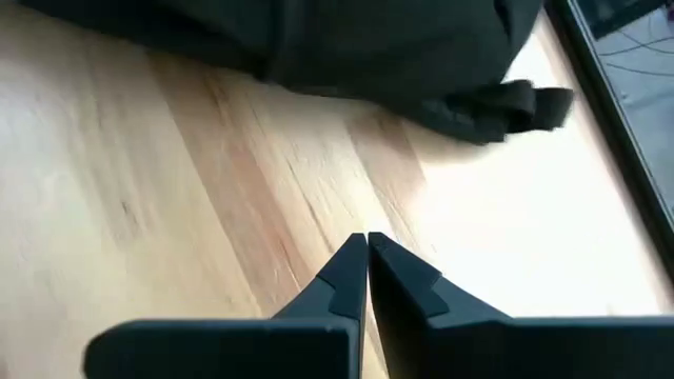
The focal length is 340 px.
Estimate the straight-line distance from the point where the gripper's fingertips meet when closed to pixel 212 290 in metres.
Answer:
0.081

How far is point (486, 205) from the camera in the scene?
251 mm

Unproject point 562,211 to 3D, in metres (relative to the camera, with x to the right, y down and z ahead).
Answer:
(0.201, 0.018, 0.301)

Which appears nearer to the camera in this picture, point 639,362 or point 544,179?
point 639,362

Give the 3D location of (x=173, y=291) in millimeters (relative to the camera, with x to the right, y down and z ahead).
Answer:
(-69, 42, 141)

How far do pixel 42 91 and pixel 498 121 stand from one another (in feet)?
0.876

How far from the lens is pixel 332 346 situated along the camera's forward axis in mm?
35

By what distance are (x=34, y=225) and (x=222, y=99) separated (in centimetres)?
9.3

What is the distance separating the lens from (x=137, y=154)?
14.7cm

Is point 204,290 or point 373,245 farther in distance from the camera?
point 204,290

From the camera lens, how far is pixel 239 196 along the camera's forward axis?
0.164m

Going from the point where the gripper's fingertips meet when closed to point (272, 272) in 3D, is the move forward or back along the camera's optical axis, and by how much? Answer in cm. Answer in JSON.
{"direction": "forward", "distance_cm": 5.4}

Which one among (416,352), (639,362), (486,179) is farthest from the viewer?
(486,179)

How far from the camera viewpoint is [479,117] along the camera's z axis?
0.247 metres

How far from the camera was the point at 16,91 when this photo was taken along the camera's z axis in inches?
5.17

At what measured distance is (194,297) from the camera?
5.69 inches

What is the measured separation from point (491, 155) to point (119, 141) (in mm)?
249

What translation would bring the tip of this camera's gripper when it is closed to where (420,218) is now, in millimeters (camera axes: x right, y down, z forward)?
(42, -1, 108)

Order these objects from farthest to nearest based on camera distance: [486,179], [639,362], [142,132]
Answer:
1. [486,179]
2. [142,132]
3. [639,362]

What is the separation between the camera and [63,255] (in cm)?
12.7

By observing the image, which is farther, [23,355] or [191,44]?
[191,44]

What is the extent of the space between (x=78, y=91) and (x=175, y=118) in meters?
0.038

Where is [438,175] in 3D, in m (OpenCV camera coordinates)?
(0.069, -0.011, 0.235)

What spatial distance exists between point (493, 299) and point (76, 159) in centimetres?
24.9

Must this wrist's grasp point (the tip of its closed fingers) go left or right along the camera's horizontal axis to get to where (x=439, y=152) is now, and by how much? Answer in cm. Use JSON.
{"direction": "right", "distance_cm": 6.1}

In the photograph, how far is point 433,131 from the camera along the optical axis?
0.795ft
